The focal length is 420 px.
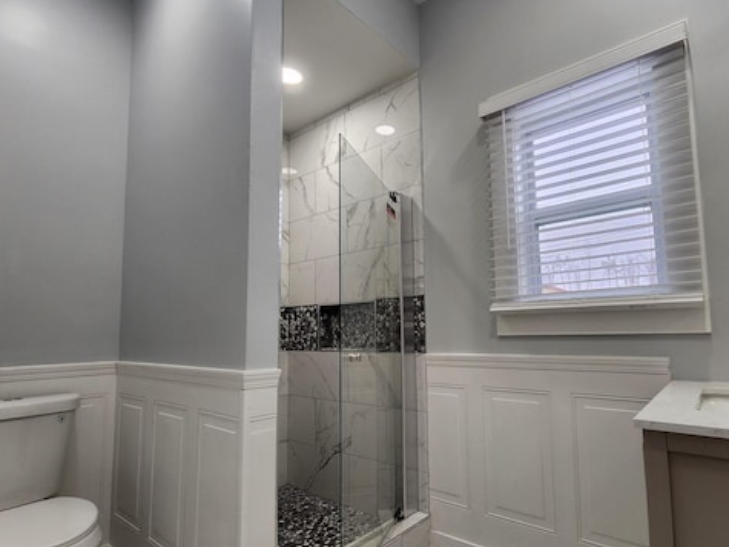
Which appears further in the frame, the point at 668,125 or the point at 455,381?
the point at 455,381

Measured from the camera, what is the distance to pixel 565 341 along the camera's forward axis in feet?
5.37

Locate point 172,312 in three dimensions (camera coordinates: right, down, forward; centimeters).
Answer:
(-78, 17, 182)

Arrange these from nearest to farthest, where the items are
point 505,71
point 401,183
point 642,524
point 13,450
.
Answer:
1. point 642,524
2. point 13,450
3. point 505,71
4. point 401,183

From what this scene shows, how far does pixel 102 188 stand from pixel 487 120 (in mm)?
1914

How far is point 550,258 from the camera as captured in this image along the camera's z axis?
1704 millimetres

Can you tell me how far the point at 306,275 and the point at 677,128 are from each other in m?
2.14

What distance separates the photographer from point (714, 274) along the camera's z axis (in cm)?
132

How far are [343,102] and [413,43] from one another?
1.86 ft

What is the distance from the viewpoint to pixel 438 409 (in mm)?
2017

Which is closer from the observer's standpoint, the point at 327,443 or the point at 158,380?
the point at 158,380

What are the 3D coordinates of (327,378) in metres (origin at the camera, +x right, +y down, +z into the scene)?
(-0.21, 0.64, 2.50)

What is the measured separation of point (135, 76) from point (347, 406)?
6.55ft

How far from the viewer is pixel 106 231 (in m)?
2.24

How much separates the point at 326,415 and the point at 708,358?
6.00 feet

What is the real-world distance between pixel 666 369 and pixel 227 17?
80.7 inches

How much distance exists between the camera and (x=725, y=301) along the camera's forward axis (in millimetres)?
1292

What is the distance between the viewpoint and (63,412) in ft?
5.85

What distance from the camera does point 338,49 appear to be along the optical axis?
88.2 inches

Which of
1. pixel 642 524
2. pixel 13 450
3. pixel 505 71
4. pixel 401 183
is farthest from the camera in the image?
pixel 401 183

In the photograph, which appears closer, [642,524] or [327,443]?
[642,524]

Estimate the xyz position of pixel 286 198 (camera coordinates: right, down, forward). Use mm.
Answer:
(-532, -515, 3079)

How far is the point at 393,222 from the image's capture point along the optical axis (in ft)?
7.06
